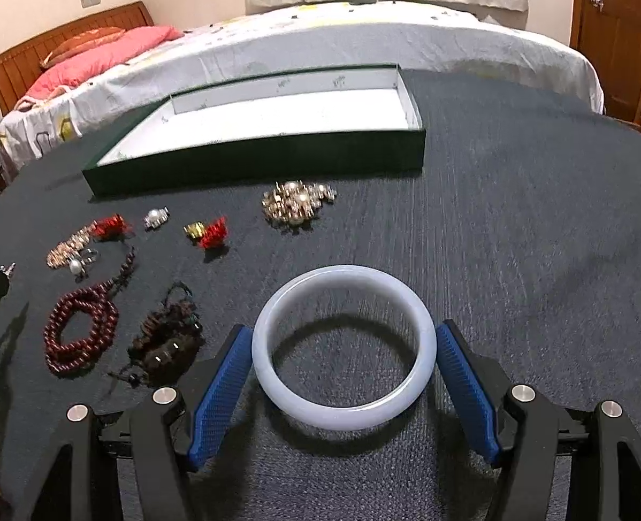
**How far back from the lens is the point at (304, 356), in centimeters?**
14.5 cm, roughly.

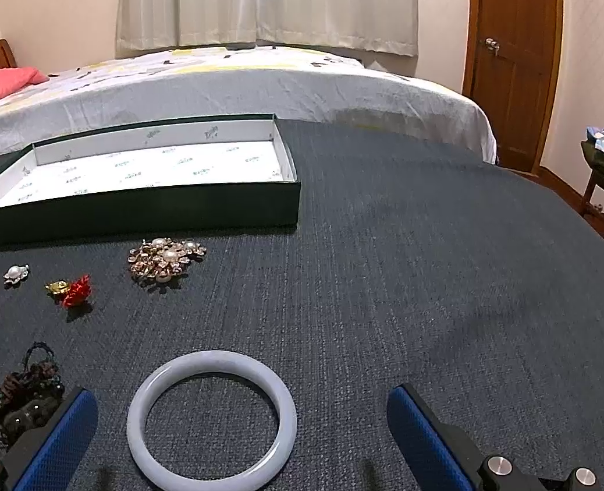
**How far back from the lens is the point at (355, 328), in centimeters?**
18.2 cm, roughly.

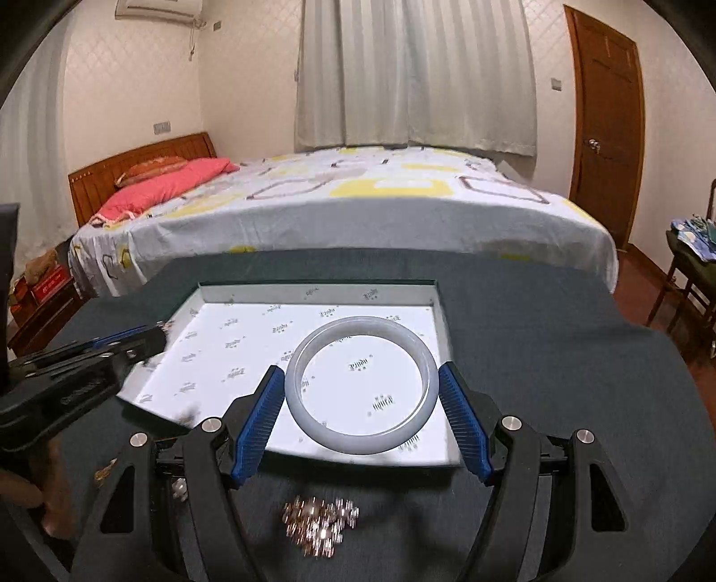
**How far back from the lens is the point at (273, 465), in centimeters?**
17.4 cm, roughly.

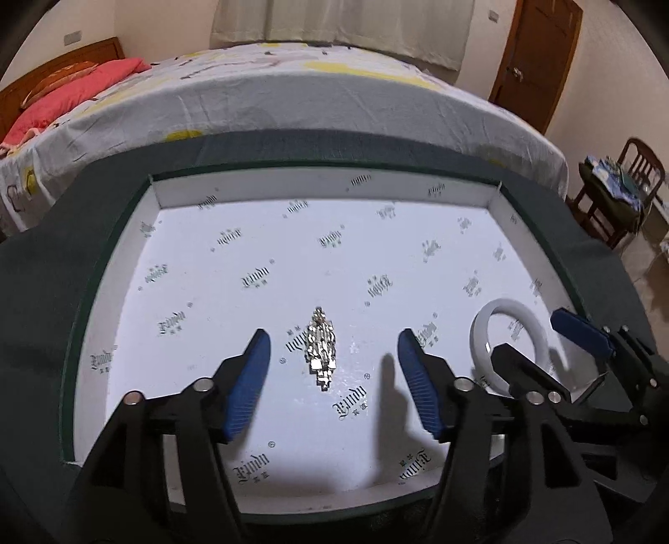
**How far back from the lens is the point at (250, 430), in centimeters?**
9.9 cm, roughly.

